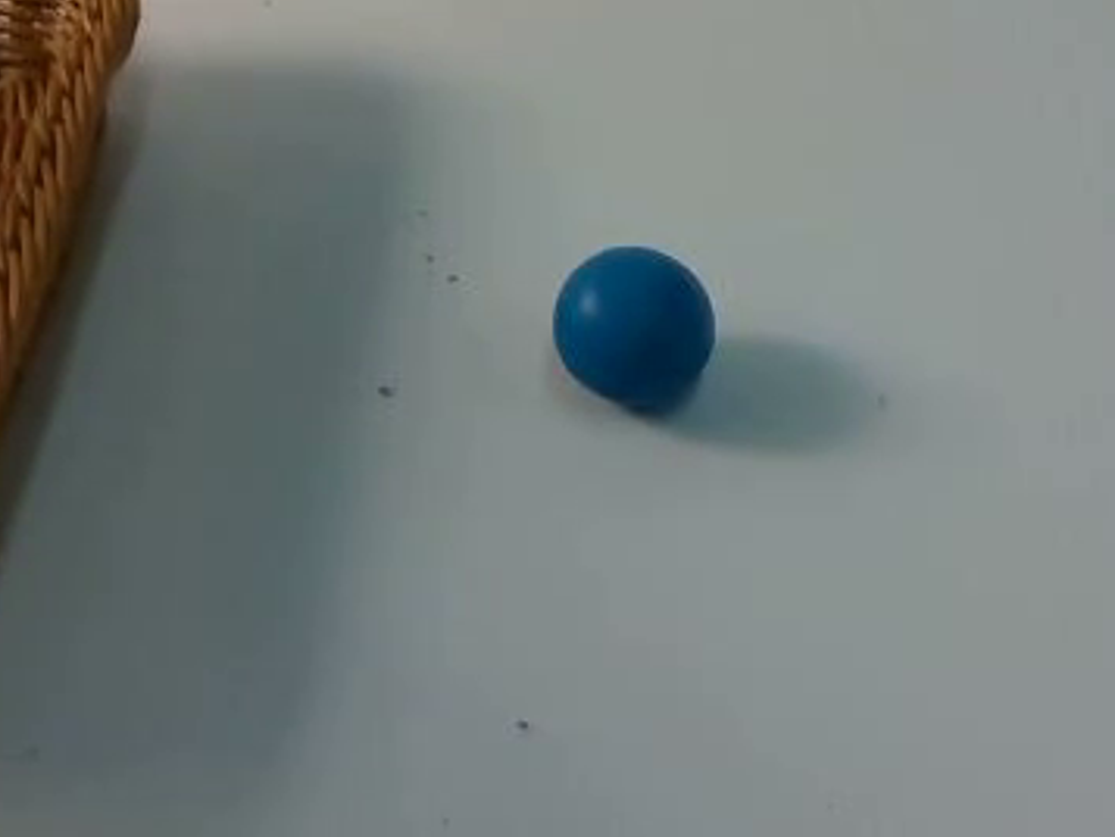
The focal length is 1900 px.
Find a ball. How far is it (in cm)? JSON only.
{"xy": [635, 326], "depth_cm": 48.2}
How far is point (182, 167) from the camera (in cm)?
58.3
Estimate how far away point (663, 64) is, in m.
0.608
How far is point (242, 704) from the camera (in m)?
0.451
